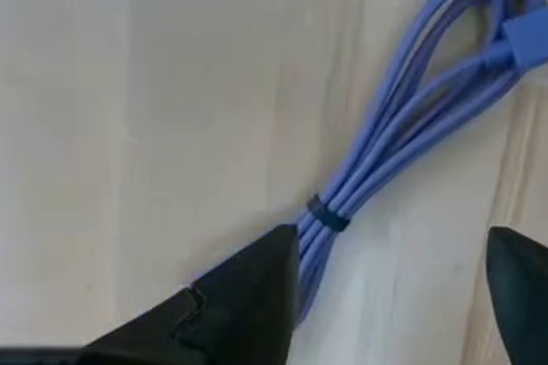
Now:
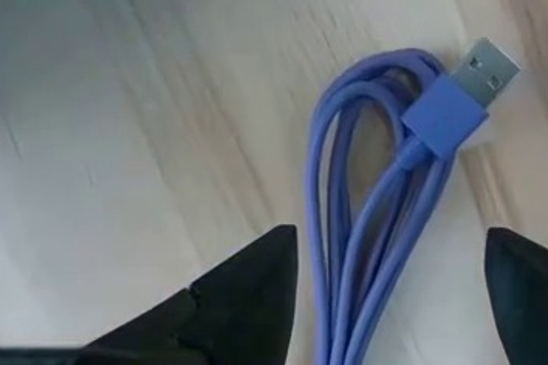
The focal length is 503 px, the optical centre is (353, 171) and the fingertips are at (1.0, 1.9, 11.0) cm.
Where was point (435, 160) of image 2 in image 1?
[510, 68]
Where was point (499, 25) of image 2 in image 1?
out of view
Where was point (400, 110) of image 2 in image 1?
[503, 17]
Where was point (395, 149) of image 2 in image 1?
[482, 47]
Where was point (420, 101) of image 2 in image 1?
[520, 18]
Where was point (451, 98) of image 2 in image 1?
[547, 26]
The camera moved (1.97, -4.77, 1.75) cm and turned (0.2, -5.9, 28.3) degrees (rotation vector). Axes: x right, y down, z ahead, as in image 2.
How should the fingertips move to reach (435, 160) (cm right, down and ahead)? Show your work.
Same point in image 1: (510, 68)
Lens distortion: small
Corrected for the turn = (510, 68) rotated by (-0.2, 5.9, -28.3) degrees = (496, -10)
Shift in y = -10 - 160 = -170 px
Pixels from centre = -10 - 171 = -181 px
Depth = (focal length * move down - pixels from centre * move ahead) / shift = (503 * (-4.77) - (-181) * 1.75) / (-170) = (-2399.31 - (-316.75)) / (-170) = -2082.56 / (-170) = 12.3 cm
Right of the camera = (x - centre x) * depth / focal length = (435 - 353) * 12.3 / 503 = 2.0 cm
Down from the camera = (y - centre y) * depth / focal length = (160 - 171) * 12.3 / 503 = -0.3 cm
From the fingertips = (right, down, depth) - fingertips = (2.0, -0.3, 12.3) - (1.0, 1.9, 11.0) = (1.0, -2.2, 1.3) cm
Between the fingers? no
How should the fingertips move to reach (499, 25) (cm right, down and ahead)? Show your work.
Same point in image 1: out of view, so can't triangulate
Depth ≈ 13.0 cm
Right of the camera = (x - centre x) * depth / focal length = (499 - 353) * 13.0 / 503 = 3.8 cm
Down from the camera = (y - centre y) * depth / focal length = (25 - 171) * 13.0 / 503 = -3.8 cm
From the fingertips = (right, down, depth) - fingertips = (3.8, -3.8, 13.0) - (1.0, 1.9, 11.0) = (2.8, -5.7, 2.0) cm
Between the fingers? no
